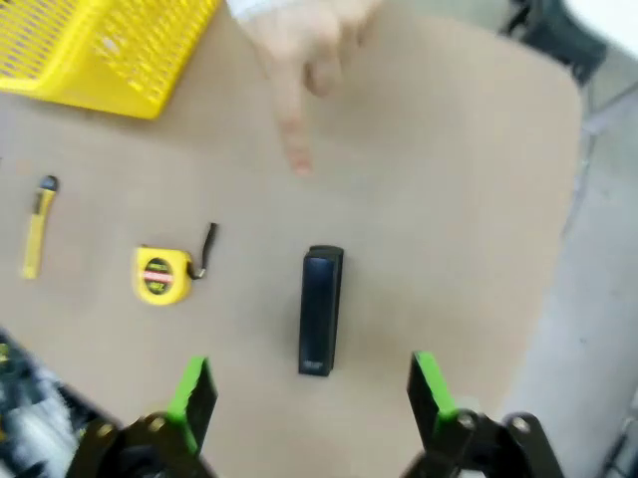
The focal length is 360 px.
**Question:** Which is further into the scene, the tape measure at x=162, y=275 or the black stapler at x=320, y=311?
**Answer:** tape measure

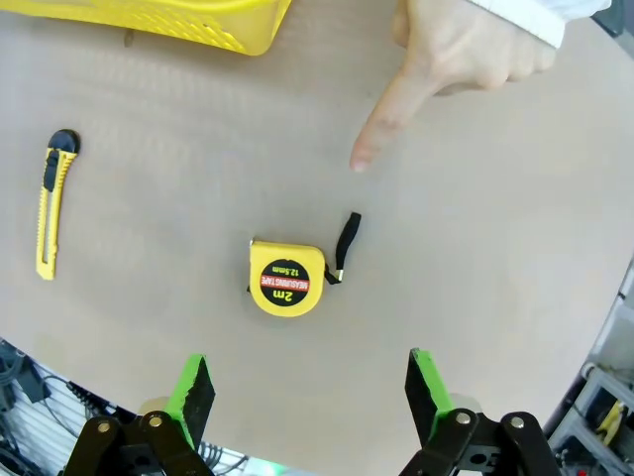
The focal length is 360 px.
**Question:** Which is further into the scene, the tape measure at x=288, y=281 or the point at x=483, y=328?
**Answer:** point at x=483, y=328

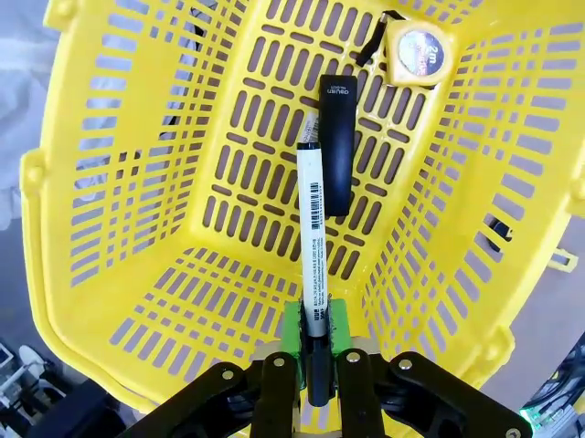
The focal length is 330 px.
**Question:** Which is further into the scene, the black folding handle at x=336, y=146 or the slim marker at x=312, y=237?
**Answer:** black folding handle

